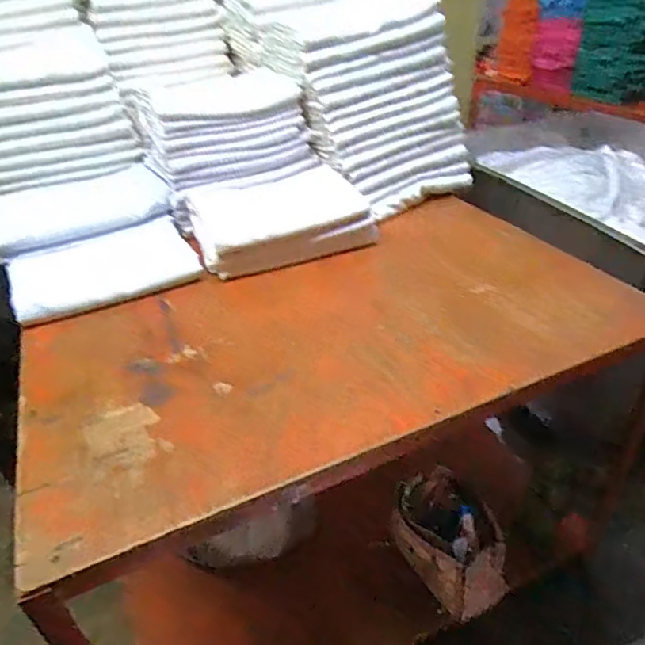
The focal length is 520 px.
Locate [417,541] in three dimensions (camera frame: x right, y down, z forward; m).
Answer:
(0.208, 0.478, 1.134)

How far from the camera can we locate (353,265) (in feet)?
3.663

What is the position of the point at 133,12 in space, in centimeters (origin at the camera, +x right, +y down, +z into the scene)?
(-50.8, -83.4, 139.7)

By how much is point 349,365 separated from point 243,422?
7.99 inches

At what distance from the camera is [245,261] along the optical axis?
3.718ft

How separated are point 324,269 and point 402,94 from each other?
1.694ft

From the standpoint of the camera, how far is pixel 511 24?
2247mm

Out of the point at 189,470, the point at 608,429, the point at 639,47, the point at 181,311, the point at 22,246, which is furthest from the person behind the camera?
the point at 639,47

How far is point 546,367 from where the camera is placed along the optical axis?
85.2cm

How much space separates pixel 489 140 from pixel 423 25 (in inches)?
32.97

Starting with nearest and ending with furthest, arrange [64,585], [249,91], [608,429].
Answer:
[64,585] < [608,429] < [249,91]

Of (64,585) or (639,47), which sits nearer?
(64,585)

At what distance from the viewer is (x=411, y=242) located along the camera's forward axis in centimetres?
120.6

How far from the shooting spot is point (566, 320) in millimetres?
946

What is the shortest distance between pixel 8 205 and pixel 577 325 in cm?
128.1

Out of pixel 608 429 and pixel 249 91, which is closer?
pixel 608 429

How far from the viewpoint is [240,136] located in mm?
1262

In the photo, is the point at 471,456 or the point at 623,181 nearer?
the point at 471,456

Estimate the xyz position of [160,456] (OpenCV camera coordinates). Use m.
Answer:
(-0.232, 0.192, 0.743)

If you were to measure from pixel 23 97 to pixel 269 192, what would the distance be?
1.976 feet

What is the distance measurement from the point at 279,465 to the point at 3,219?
3.228ft

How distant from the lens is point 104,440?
2.474 ft

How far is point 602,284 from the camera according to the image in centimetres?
106.9
